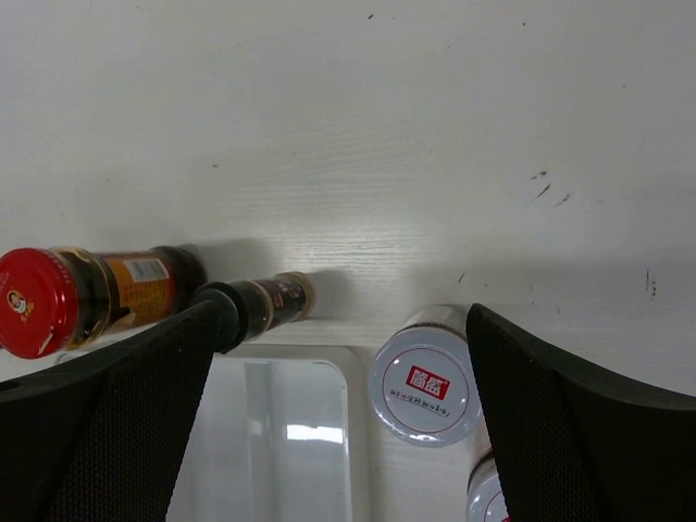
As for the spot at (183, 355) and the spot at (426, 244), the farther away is the spot at (426, 244).
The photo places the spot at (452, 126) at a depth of 30.2 cm.
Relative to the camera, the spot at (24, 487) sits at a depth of 6.6 cm.
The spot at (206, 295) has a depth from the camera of 24.5 cm.
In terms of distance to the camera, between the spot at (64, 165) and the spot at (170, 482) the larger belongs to the spot at (64, 165).
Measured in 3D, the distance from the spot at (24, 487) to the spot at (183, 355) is 5.5 cm.
